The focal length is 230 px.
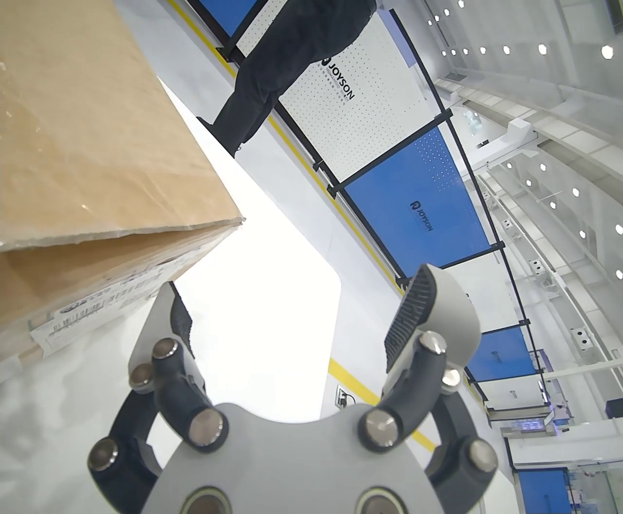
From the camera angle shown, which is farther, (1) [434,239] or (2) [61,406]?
(1) [434,239]

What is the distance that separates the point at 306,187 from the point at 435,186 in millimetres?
1258

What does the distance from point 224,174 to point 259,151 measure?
144.8 cm

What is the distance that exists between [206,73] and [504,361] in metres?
4.77

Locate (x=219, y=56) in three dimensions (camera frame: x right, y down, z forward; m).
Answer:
(-0.664, -1.613, 1.777)

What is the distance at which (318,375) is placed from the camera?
0.39m

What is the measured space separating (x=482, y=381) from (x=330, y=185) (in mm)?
3866

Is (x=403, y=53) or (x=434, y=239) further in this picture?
(x=434, y=239)

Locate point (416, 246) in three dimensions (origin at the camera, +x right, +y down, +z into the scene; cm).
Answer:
(130.9, -12.2, 270.6)

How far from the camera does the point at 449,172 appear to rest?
2.08 meters

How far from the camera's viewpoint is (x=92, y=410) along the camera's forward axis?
18.1 cm

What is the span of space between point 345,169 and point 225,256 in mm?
2226

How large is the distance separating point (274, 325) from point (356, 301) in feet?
5.61

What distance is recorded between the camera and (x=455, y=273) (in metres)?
2.75

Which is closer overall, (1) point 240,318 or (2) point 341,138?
(1) point 240,318

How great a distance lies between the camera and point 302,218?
1.79 meters

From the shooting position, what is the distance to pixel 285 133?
6.890 feet

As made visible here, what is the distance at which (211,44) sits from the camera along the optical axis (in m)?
1.75

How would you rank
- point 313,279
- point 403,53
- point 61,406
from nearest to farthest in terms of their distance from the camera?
point 61,406, point 313,279, point 403,53

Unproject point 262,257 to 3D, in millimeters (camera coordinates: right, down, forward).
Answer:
(-68, 1, 390)

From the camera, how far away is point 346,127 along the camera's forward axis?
2.05 m

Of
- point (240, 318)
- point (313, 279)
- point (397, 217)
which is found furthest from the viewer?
point (397, 217)

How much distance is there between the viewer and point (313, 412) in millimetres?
350
